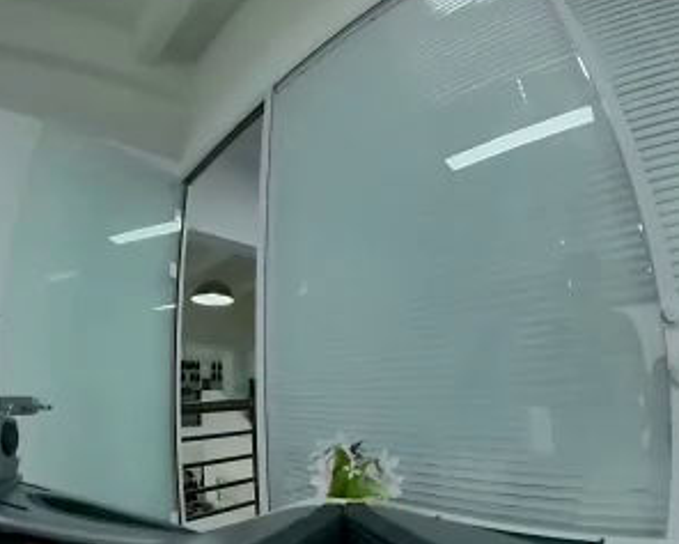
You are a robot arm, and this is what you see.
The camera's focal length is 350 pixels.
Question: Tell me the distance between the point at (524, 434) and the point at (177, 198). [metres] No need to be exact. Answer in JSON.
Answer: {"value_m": 2.27}

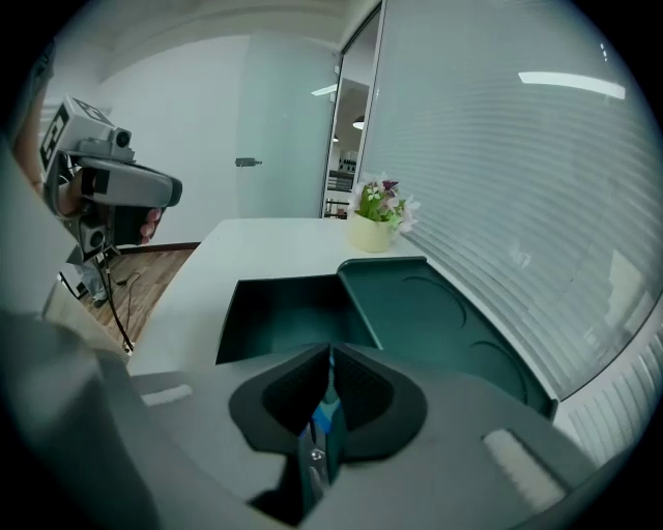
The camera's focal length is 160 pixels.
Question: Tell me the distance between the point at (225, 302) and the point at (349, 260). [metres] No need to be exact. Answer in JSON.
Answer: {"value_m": 0.19}

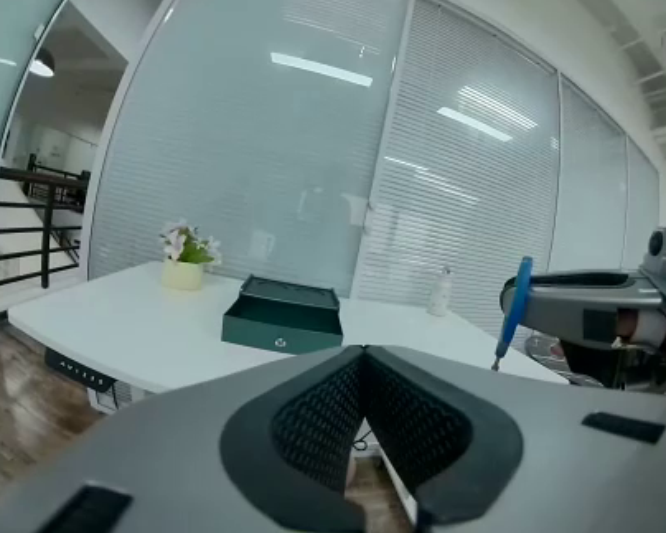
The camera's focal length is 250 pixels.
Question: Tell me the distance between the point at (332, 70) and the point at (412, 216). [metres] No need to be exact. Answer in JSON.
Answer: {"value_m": 0.72}

